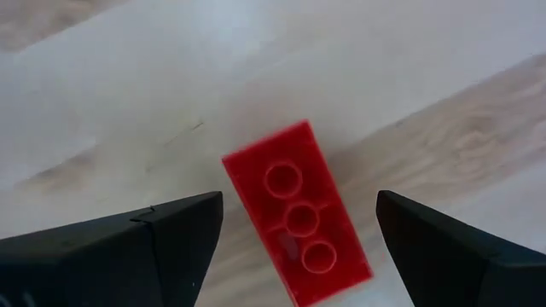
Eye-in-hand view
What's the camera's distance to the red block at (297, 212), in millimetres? 100mm.
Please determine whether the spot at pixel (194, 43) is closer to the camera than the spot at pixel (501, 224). Yes.
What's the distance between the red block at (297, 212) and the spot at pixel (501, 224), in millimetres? 104mm.
